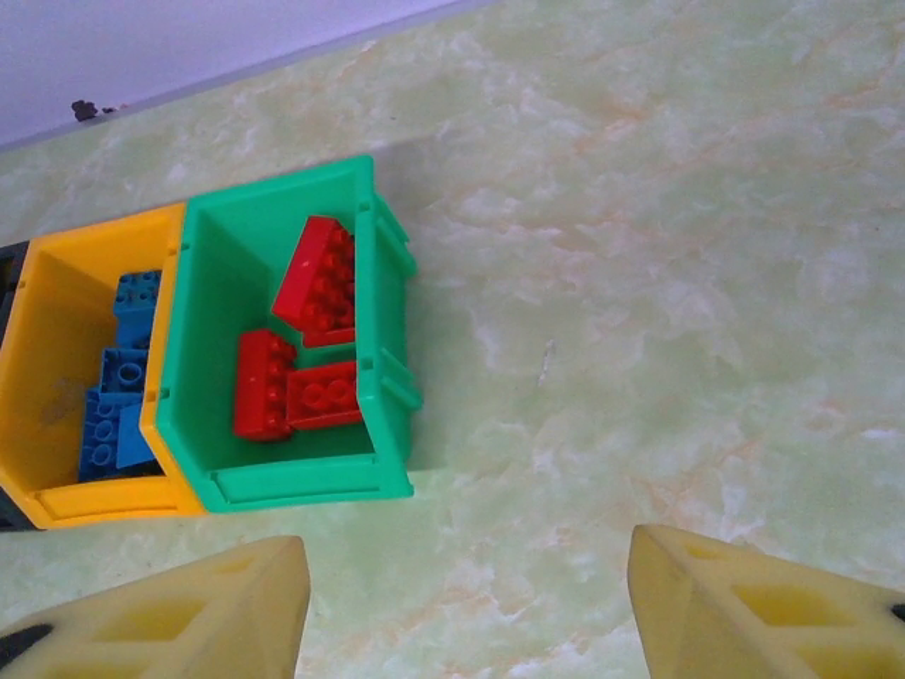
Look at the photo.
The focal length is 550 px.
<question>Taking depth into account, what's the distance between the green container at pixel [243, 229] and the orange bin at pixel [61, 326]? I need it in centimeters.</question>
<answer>13.9 cm</answer>
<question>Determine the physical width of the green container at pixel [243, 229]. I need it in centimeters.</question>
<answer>12.9 cm</answer>
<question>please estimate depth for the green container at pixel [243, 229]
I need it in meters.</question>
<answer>0.346 m</answer>
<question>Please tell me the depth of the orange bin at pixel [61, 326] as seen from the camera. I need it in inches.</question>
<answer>14.1 in</answer>
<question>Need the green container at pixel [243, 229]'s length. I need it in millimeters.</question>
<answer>183 mm</answer>
